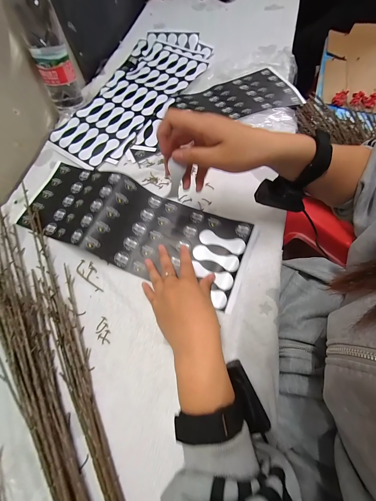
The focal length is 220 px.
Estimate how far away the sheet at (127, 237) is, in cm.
36.0
